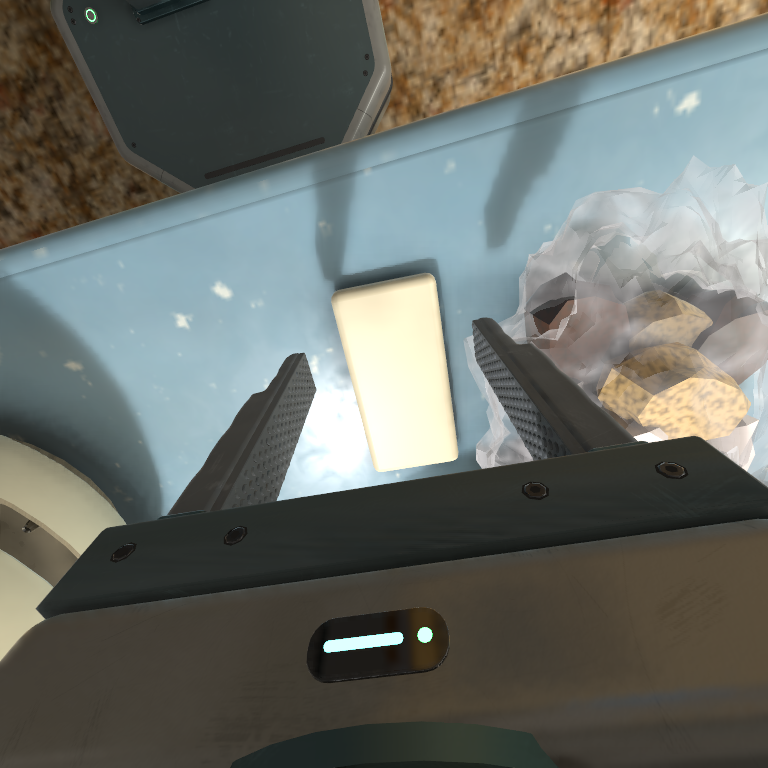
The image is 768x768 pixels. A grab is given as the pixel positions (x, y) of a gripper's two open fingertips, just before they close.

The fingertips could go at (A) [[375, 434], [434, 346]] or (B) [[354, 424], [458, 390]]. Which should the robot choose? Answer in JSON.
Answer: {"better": "B", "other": "too_narrow"}

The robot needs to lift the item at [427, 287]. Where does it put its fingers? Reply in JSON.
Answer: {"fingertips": [[342, 388], [460, 368]]}

